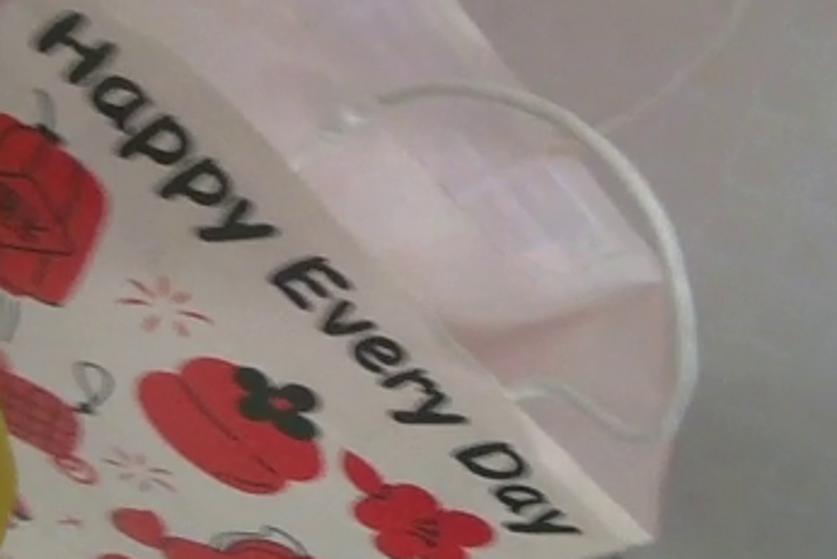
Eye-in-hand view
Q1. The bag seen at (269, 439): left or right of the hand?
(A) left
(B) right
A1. A

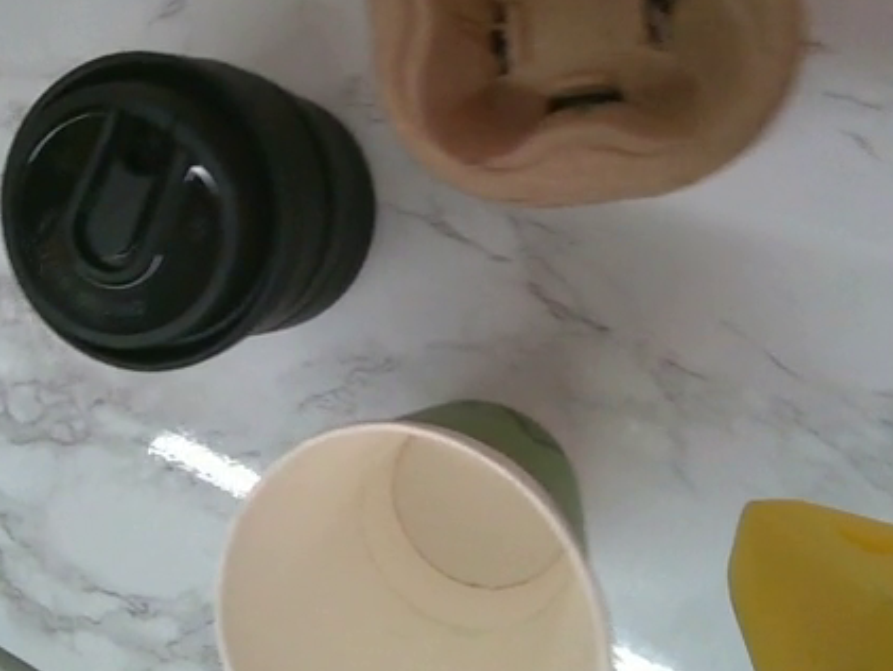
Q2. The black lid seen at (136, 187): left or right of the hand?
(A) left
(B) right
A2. A

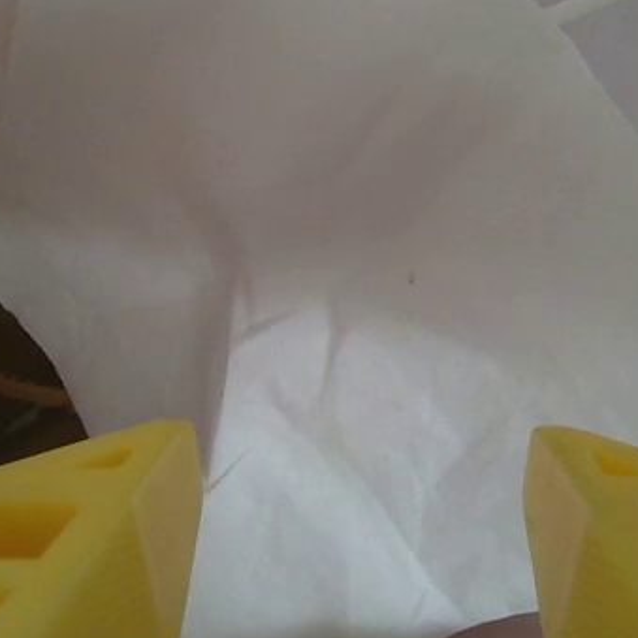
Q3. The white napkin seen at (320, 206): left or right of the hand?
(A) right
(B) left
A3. B

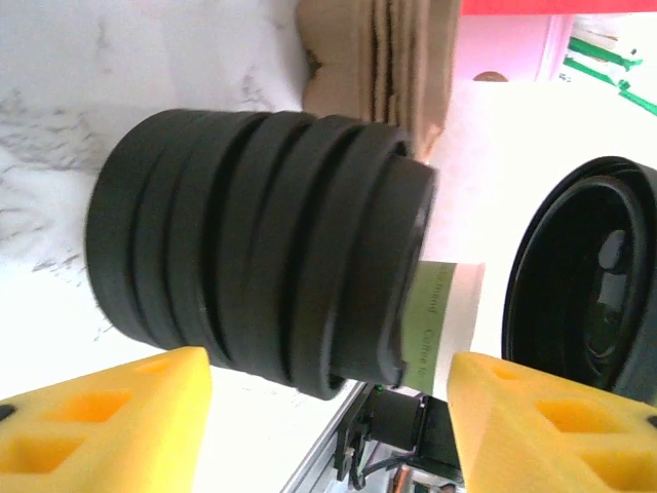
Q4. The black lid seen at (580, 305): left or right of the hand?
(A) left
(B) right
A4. B

